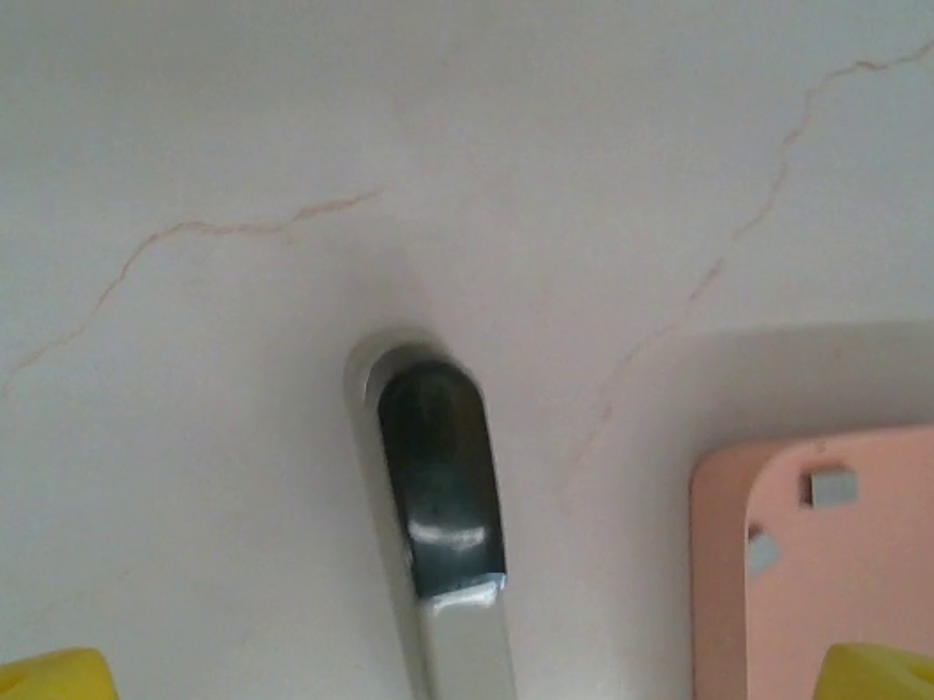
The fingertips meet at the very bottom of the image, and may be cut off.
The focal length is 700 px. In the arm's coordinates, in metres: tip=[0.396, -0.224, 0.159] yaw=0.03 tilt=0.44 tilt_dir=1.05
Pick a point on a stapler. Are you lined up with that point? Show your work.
Stapler: at (451, 584)
Going straight down, the gripper lands at: (360, 500)
Gap right in the picture: about 0.019 m
Gap up in the picture: about -0.015 m
Picture right, in the arm's axes = (cos(yaw), sin(yaw)) = (cos(0.03), sin(0.03)) = (1.000, 0.030)
Picture up, in the arm's axes = (-sin(yaw), cos(yaw)) = (-0.030, 1.000)
Move = gap right * picture right + gap up * picture up = 0.019 * (1.000, 0.030) + (-0.015) * (-0.030, 1.000) = (0.019, -0.014) m
Target = tip + move = (0.396, -0.224) + (0.019, -0.014) = (0.415, -0.238) m
Distance to move = sqrt(0.019^2 + (-0.014)^2) = 0.024 m
Lined up (within 0.02 m)? 0.024 >= 0.02, so no
